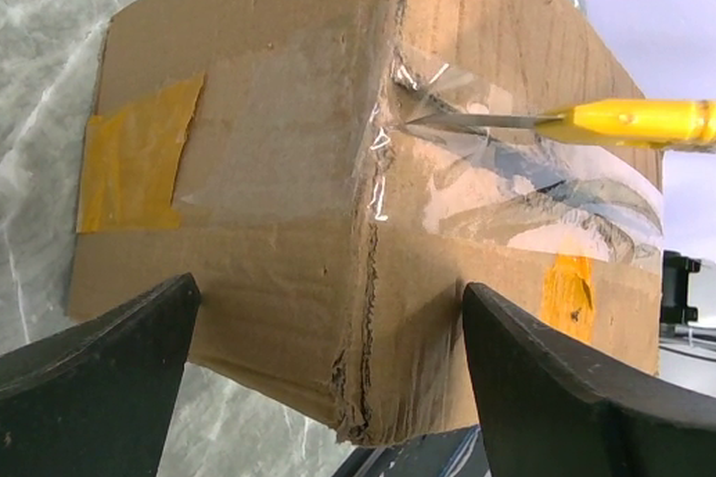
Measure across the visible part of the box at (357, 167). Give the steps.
True size: about 28.2 cm
Edges: (83, 167), (658, 167)
Size in the image = 658 - 83 = 575 px
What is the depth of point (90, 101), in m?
0.249
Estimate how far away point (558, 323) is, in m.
0.196
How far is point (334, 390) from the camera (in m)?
0.121
